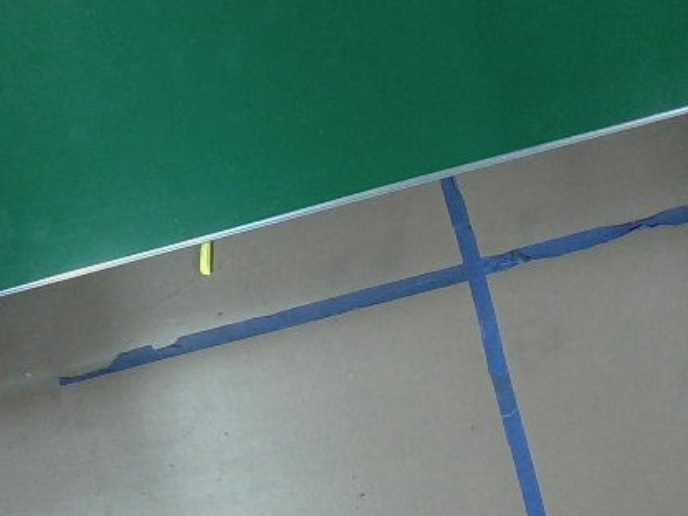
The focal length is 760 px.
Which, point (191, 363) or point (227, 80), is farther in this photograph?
point (191, 363)

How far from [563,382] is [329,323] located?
0.136 meters

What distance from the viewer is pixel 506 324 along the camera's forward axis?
434 mm

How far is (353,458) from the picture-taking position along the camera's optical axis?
1.437ft

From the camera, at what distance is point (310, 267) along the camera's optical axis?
43.9cm

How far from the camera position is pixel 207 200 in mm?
369

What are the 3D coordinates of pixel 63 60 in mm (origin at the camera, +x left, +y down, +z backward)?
(136, -96, -375)

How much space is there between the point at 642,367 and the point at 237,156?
253 millimetres

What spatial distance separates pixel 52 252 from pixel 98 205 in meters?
0.032

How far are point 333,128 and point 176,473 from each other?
223 mm

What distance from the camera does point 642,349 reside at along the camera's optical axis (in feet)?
1.412

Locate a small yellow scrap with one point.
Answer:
[204,255]

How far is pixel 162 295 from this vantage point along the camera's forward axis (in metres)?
0.443

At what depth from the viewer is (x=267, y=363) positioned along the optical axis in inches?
17.33

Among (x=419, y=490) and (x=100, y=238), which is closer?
(x=100, y=238)

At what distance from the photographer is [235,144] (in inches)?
14.57

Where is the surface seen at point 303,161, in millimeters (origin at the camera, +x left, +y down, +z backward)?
(19, -46, -368)
